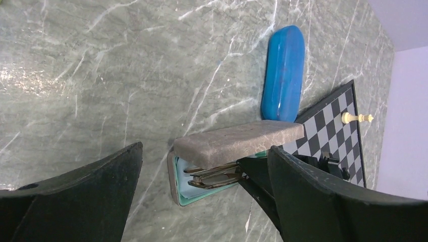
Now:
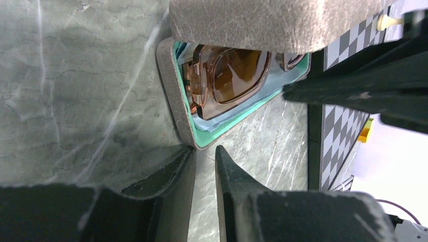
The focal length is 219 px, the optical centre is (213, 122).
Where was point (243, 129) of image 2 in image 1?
[219, 201]
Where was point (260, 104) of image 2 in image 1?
[226, 186]
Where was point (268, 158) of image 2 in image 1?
[244, 221]
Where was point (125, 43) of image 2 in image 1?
[152, 162]
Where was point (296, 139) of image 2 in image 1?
hidden
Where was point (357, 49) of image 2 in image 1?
[320, 141]
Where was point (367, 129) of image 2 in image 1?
hidden
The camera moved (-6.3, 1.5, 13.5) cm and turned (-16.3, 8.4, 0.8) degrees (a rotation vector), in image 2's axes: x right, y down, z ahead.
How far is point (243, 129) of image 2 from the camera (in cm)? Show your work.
In image 1: (219, 201)
Lens distortion: small
With the camera's turn undone = (219, 201) rotated by (16.3, -8.4, -0.8) degrees = (188, 136)
Parallax in x = 188 - 243 = -55 px
Pixels from centre = 188 - 213 = -25 px
Depth = (focal length * move right - pixels from centre * move ahead) / parallax = (219 * (-6.3) - (-25) * 13.5) / (-55) = (-1379.7 - (-337.5)) / (-55) = -1042.2 / (-55) = 18.9 cm
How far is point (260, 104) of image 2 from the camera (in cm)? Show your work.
In image 1: (226, 186)
Lens distortion: small
With the camera's turn undone = (226, 186) rotated by (16.3, -8.4, -0.8) degrees = (194, 122)
Parallax in x = 194 - 260 = -66 px
Pixels from centre = 194 - 213 = -19 px
Depth = (focal length * move right - pixels from centre * move ahead) / parallax = (219 * (-6.3) - (-19) * 13.5) / (-66) = (-1379.7 - (-256.5)) / (-66) = -1123.2 / (-66) = 17.0 cm
